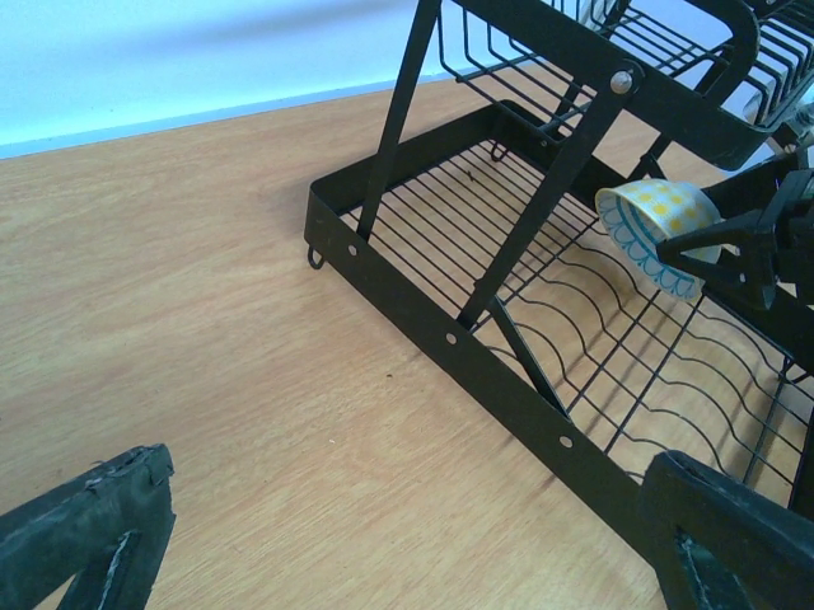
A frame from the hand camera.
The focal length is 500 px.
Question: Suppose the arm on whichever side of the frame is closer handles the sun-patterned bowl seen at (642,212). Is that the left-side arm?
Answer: No.

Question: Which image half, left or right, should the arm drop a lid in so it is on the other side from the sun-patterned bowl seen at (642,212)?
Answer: Left.

